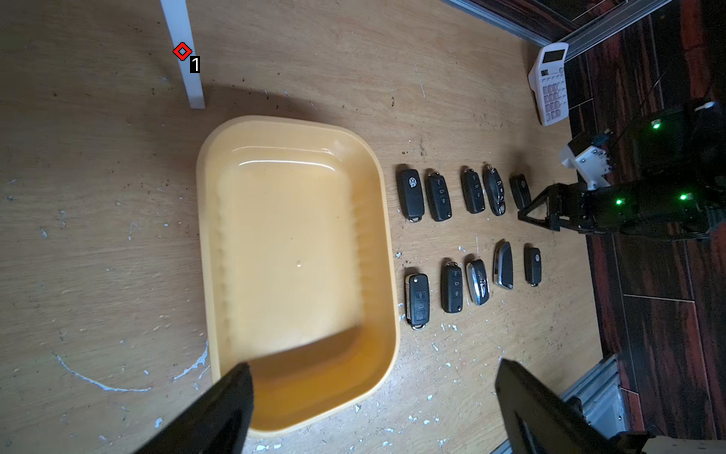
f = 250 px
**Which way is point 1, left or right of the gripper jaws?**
left

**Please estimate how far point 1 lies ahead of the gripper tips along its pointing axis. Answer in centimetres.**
15 cm

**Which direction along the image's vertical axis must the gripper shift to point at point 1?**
up

